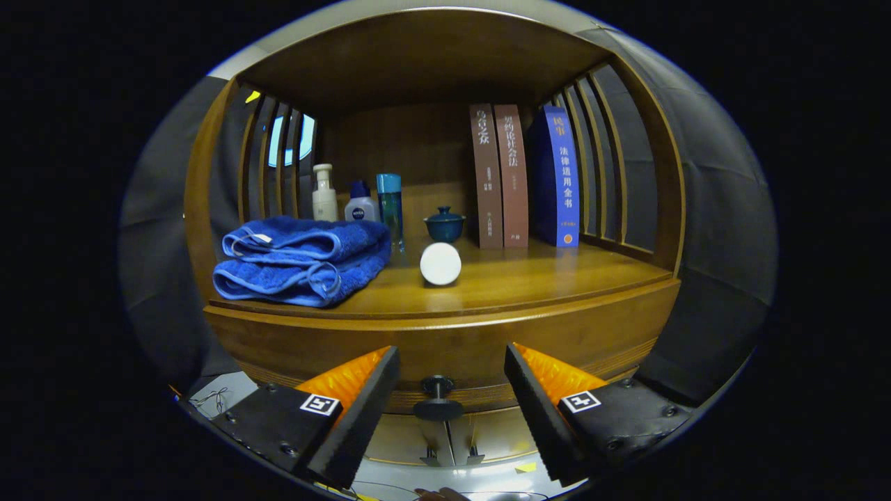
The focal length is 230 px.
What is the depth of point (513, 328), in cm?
14.3
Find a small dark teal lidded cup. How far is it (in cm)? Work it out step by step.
Position in the image: (445, 224)
Edge pixels: (431, 239), (457, 213)
Apparent span = √((457 − 431)² + (239 − 213)²) = 37 px
Physical span ≈ 6.3 cm
Depth = focal length × physical span ÷ apparent span = 230 × 6.3 ÷ 37 = 39.2 cm
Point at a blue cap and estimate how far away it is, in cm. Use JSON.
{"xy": [360, 188], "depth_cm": 35.1}
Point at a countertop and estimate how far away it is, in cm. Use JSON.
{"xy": [529, 278], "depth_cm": 20.7}
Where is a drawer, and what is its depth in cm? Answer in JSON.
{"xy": [445, 348], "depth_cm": 14.3}
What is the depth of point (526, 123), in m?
0.423
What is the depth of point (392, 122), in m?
0.408
